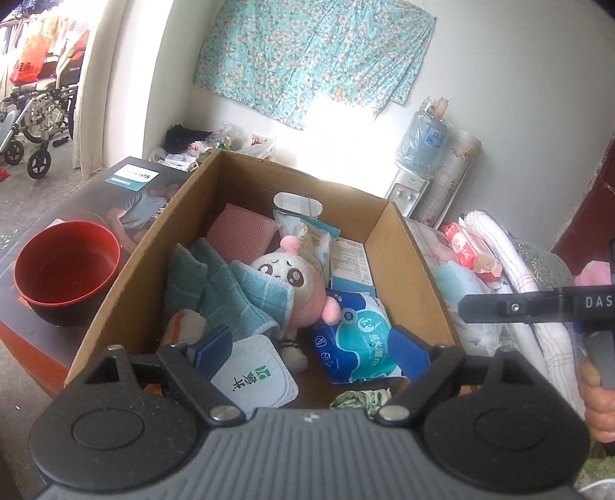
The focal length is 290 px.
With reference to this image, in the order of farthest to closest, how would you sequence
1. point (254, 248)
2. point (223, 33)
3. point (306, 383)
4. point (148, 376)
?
1. point (223, 33)
2. point (254, 248)
3. point (306, 383)
4. point (148, 376)

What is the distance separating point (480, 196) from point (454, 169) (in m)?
0.452

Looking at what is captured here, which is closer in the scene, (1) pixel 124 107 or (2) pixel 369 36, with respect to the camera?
(1) pixel 124 107

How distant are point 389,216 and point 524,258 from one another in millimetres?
524

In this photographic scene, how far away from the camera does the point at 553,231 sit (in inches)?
84.10

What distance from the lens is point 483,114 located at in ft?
5.268

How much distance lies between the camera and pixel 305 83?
1608 millimetres

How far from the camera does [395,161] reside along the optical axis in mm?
1741

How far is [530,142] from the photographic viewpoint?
1.665 m

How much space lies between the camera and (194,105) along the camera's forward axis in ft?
5.505

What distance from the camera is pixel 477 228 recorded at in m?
0.741

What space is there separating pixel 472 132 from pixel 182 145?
1.986 m

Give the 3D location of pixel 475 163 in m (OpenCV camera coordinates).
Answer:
(1.242, -0.733, 1.836)

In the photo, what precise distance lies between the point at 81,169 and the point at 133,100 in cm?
47.6

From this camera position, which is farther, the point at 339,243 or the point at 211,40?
the point at 211,40

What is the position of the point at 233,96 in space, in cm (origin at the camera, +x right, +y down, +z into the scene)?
(-52.2, -108.8, 163.5)

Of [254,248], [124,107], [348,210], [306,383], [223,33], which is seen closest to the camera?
[306,383]

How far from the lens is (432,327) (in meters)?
0.266

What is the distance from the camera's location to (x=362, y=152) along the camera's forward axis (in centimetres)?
187.6

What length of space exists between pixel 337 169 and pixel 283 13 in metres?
1.186

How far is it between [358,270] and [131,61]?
1.560m

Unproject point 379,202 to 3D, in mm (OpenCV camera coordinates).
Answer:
(109, -93, 447)

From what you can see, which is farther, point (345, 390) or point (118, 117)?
point (118, 117)
